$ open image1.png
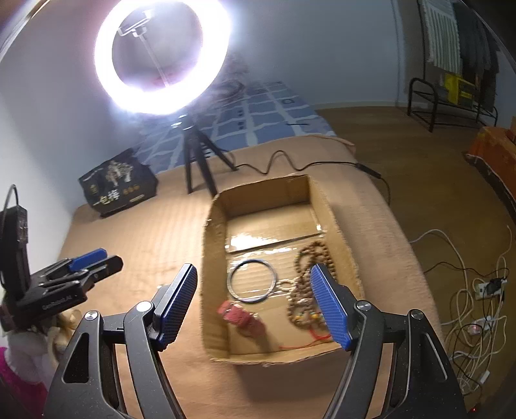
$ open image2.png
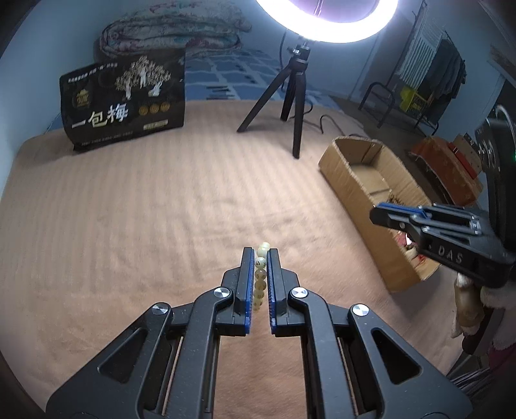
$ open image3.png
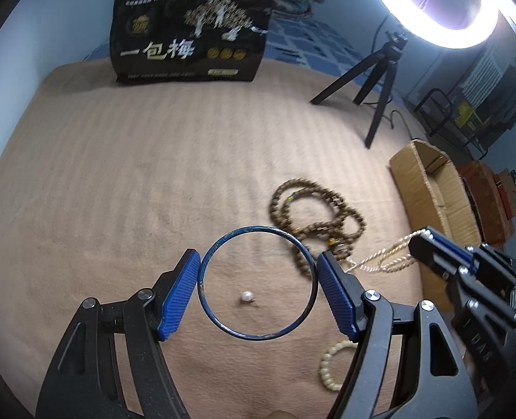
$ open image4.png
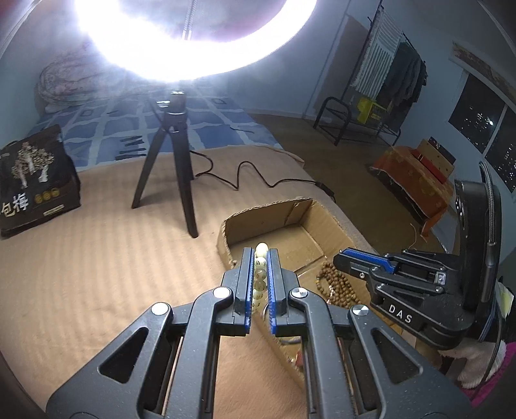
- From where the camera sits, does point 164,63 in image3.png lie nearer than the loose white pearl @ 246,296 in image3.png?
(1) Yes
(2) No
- (2)
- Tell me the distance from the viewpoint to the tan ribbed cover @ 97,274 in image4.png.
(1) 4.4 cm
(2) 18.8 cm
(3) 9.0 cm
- (2)
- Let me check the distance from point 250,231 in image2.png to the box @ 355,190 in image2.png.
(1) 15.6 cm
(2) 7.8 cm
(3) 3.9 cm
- (1)
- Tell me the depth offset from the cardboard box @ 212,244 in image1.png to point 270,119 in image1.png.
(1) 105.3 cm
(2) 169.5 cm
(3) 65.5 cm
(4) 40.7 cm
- (4)
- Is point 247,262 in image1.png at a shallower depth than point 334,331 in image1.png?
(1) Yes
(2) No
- (2)
